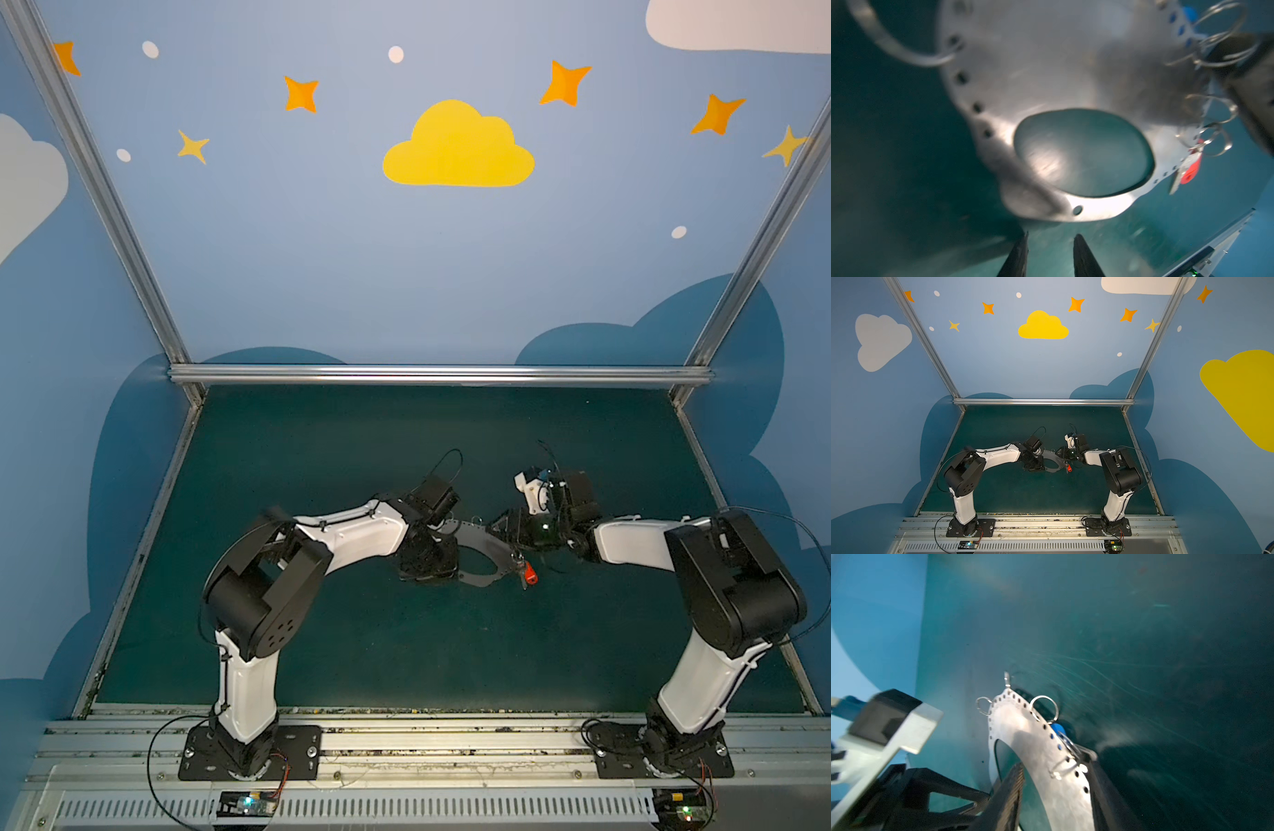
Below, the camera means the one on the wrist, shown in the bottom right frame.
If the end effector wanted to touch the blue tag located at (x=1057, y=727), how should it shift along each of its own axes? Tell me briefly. I'd say 0.2 inches right, 0.1 inches up and 1.2 inches forward.
